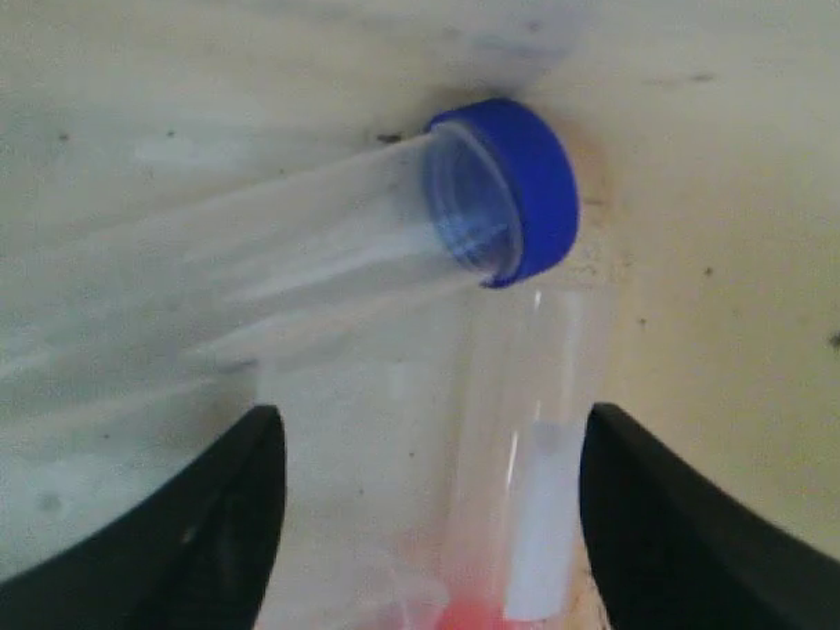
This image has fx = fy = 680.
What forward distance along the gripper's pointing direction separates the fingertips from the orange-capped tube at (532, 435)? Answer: 1.6 inches
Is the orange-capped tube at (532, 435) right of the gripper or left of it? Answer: right
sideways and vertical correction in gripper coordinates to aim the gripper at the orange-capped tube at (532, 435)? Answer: right 0.9 inches; down 1.0 inches
